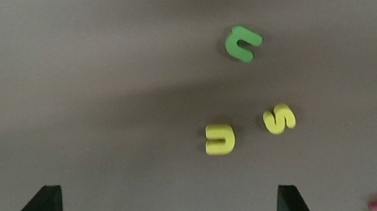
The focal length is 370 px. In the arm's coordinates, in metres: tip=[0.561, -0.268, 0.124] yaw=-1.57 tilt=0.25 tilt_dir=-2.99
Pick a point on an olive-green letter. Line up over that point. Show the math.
Olive-green letter: at (243, 44)
Going straight down, the gripper lands at: (173, 79)
Gap right in the image ≈ 0.055 m
Gap up in the image ≈ 0.026 m
Image right, in the arm's axes = (cos(yaw), sin(yaw)) = (cos(-1.57), sin(-1.57)) = (0.001, -1.000)
Image up, in the arm's axes = (-sin(yaw), cos(yaw)) = (1.000, 0.001)
Move = gap right * image right + gap up * image up = 0.055 * (0.001, -1.000) + 0.026 * (1.000, 0.001) = (0.026, -0.055) m
Target = tip + move = (0.561, -0.268) + (0.026, -0.055) = (0.587, -0.323) m
Distance to move = sqrt(0.026^2 + (-0.055)^2) = 0.061 m
Already lined up (within 0.02 m)? 0.061 >= 0.02, so no
